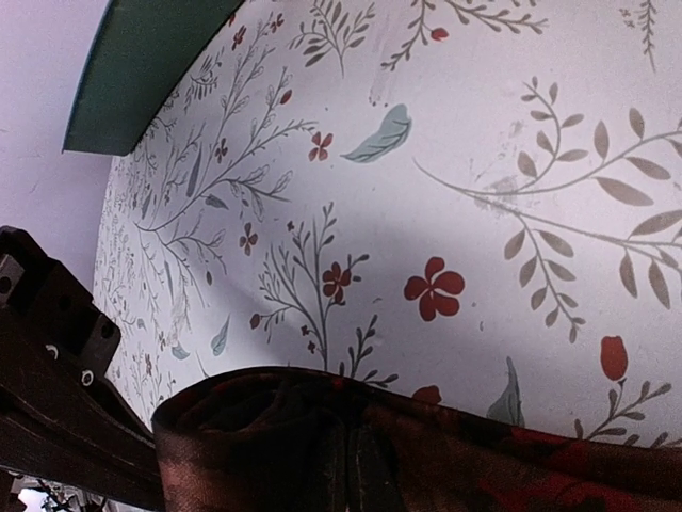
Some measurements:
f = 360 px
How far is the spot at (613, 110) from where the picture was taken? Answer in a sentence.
The camera is separated from the spot at (613, 110) by 6 centimetres.

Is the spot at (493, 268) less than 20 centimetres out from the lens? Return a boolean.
true

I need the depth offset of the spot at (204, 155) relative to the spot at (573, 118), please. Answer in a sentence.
The extra depth of the spot at (204, 155) over the spot at (573, 118) is 13 centimetres.

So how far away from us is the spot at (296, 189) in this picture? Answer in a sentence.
The spot at (296, 189) appears at a camera distance of 14 centimetres.

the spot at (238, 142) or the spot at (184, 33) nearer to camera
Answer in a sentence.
The spot at (238, 142) and the spot at (184, 33) differ in depth, and the closer of them is the spot at (238, 142).

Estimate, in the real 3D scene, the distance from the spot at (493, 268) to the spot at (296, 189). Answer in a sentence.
distance from the spot at (493, 268) to the spot at (296, 189) is roughly 8 centimetres

